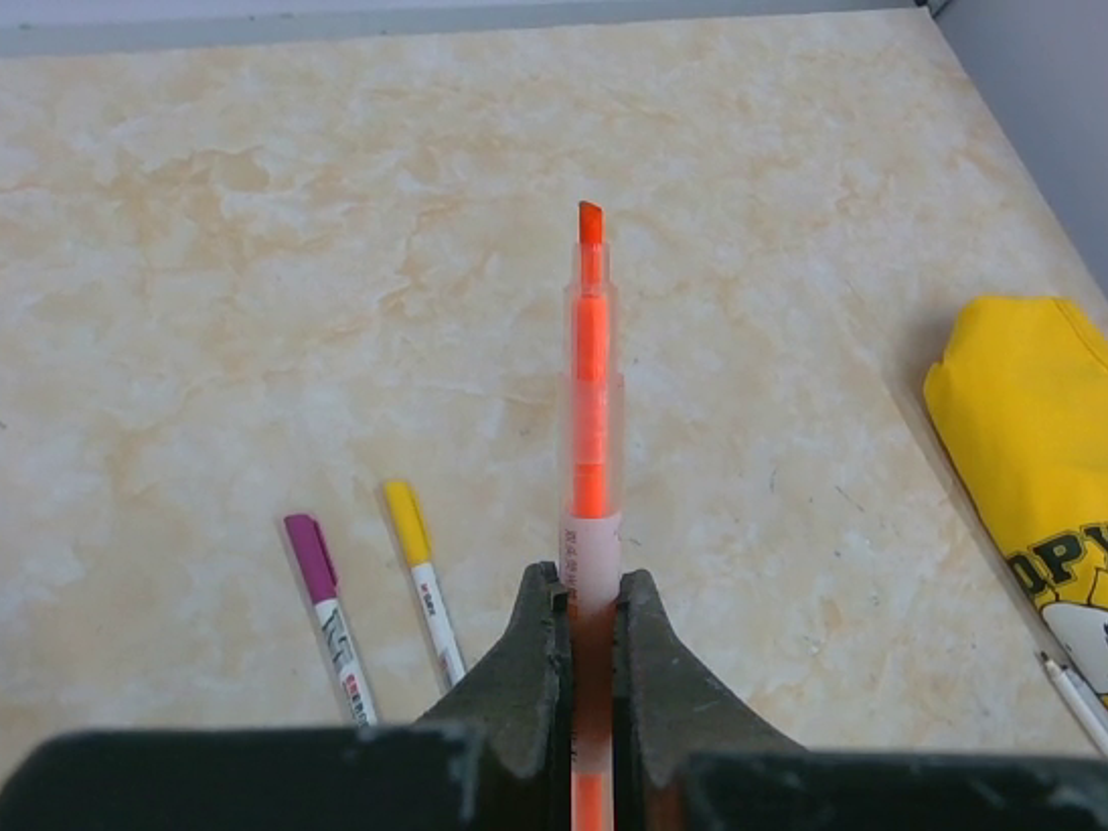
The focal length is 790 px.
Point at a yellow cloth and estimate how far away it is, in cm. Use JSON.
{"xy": [1096, 477], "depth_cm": 50.3}
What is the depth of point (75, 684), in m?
0.310
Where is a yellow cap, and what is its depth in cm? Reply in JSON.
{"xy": [408, 517], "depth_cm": 37.3}
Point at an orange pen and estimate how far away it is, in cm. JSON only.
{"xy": [592, 495], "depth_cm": 11.9}
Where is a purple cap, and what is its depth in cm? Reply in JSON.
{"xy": [304, 527], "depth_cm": 35.4}
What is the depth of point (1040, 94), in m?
0.705
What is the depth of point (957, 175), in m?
0.651
